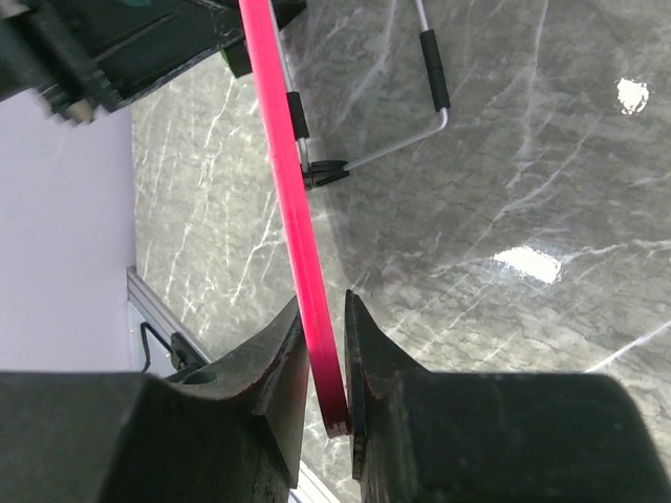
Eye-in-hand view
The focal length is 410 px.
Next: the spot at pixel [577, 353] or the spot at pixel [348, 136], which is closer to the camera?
the spot at pixel [577, 353]
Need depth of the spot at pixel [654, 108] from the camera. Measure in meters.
0.207 metres
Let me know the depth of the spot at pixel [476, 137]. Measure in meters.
0.273 metres
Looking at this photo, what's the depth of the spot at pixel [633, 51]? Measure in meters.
0.208 metres
